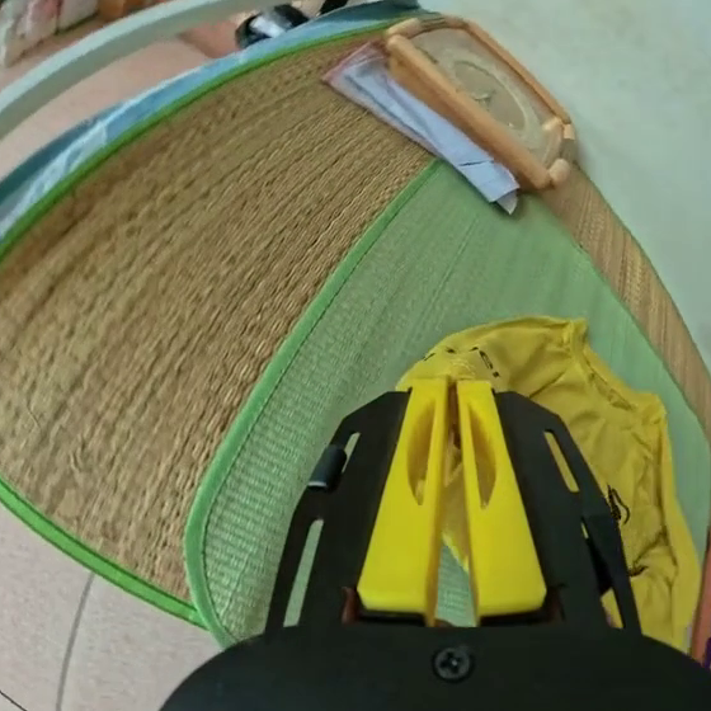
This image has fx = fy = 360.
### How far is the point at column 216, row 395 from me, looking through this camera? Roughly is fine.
23 cm.

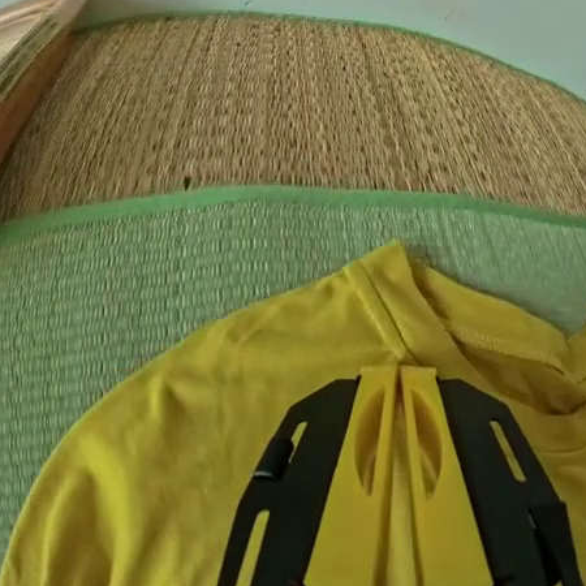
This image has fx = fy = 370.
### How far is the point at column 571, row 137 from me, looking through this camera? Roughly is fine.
30 cm.

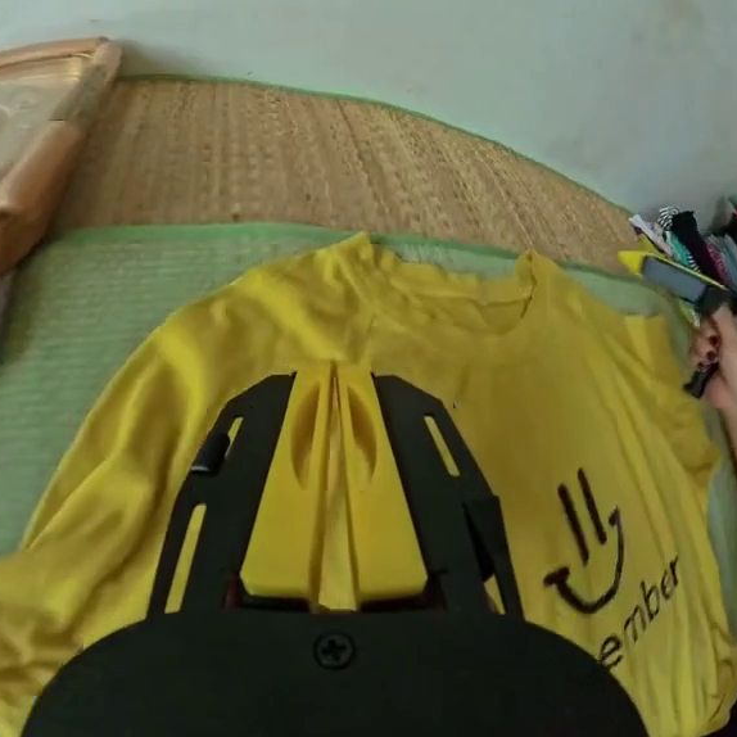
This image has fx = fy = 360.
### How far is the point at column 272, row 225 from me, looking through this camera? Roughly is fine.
24 cm.

